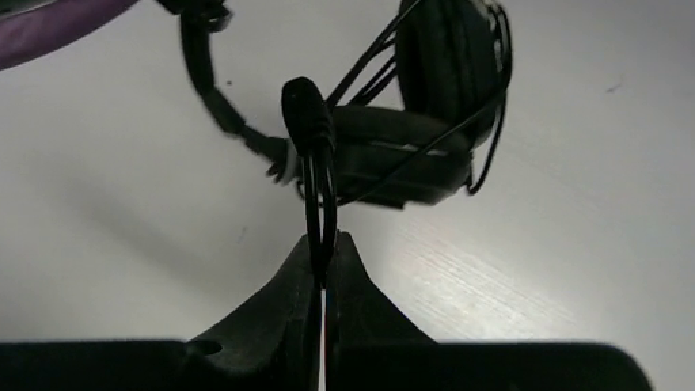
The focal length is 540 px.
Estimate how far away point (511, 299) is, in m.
0.44
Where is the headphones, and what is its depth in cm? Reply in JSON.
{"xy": [395, 158], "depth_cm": 27.0}
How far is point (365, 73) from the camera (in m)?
0.51
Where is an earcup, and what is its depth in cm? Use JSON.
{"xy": [444, 41], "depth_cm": 28.2}
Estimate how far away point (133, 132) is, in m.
0.47
